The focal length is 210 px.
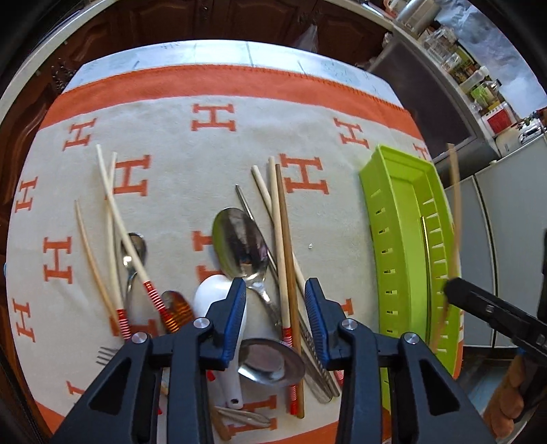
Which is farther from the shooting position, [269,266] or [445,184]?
[445,184]

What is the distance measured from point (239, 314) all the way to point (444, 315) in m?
0.269

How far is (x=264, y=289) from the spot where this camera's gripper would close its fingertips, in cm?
3.9

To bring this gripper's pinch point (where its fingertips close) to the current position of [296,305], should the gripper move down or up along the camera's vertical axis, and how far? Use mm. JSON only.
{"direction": "down", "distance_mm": 25}

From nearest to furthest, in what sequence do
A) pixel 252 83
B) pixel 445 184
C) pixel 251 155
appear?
pixel 251 155 < pixel 252 83 < pixel 445 184

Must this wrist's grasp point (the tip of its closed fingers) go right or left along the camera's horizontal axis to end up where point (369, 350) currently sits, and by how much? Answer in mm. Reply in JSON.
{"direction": "right", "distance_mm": 35}

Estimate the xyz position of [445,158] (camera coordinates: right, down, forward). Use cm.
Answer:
(57.2, -24.4, 48.7)

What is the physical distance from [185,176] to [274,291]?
12.9cm

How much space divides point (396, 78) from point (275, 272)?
0.936 metres

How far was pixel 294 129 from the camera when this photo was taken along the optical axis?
0.721 feet

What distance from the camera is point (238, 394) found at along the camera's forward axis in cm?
13.6

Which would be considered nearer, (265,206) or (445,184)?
(265,206)

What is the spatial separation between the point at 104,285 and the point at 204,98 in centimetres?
22.4

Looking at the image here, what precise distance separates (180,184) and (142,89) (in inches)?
6.44

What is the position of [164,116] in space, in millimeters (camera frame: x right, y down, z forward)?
(-118, -126, 184)

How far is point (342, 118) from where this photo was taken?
0.249 metres

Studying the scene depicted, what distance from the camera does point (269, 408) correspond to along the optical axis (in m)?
0.142

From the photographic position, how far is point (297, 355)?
0.124 m

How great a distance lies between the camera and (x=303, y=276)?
0.181 m

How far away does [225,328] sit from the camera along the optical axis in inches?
3.12

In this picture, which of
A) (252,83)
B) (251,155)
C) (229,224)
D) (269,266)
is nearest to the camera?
(229,224)

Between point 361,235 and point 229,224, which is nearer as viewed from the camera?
point 229,224

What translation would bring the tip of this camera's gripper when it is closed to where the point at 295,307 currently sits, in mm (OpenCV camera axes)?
(19, 27, 31)

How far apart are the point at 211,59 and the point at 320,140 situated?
0.705 ft

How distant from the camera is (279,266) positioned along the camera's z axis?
172 millimetres

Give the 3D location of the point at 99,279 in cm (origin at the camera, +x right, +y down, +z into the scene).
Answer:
(-14.9, 4.1, 13.2)

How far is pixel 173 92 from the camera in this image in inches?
7.65
